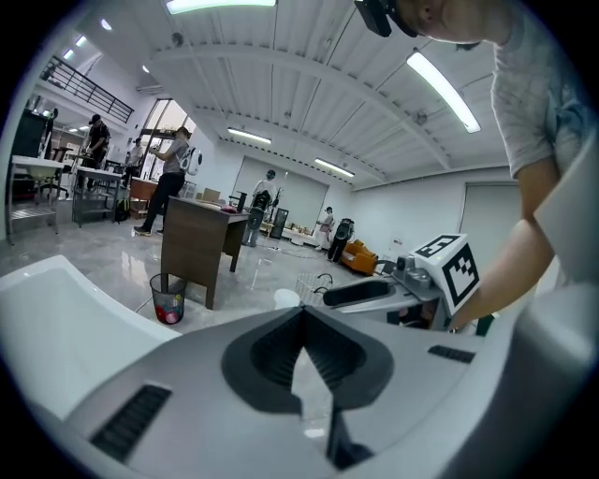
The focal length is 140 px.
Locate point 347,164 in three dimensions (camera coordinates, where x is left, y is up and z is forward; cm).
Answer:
(-128.2, 199.5, 346.2)

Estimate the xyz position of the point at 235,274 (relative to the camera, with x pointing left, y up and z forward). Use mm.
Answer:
(792, -451, 1611)

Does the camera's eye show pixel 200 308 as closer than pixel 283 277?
Yes

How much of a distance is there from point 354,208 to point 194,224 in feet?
17.502

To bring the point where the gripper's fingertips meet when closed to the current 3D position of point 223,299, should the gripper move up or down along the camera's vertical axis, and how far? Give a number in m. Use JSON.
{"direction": "down", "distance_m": 0.497}

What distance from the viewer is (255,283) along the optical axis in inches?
61.78

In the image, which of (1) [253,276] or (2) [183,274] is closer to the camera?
(2) [183,274]

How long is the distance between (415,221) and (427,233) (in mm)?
447

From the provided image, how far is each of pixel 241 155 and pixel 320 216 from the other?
3.576 m

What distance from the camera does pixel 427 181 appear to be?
2.451 metres

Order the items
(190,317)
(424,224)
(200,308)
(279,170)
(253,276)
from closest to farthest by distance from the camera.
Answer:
(190,317), (200,308), (253,276), (424,224), (279,170)

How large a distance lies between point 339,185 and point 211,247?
5.103m

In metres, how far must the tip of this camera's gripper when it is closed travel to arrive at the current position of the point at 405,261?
0.151

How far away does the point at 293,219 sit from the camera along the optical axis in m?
5.074

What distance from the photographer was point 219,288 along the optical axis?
1230 mm

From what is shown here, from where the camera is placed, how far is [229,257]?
6.593 feet

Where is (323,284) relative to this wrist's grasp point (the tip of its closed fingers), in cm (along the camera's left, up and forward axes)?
(-20.8, -38.7, 116.3)

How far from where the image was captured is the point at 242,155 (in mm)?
4280

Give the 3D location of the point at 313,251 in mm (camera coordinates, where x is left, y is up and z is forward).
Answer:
(-423, -441, 4616)

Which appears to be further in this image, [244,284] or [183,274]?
[244,284]

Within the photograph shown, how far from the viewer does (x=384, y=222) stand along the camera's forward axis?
3572mm

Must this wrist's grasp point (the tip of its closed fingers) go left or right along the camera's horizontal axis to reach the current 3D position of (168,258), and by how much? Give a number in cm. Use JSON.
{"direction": "left", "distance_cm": 96.2}

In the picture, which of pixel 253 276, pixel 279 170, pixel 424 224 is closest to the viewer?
pixel 253 276

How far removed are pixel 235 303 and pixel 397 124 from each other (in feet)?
11.029

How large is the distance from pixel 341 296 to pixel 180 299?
3.355 ft

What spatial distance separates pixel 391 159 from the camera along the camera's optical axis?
2.751m

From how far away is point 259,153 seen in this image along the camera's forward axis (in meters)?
4.388
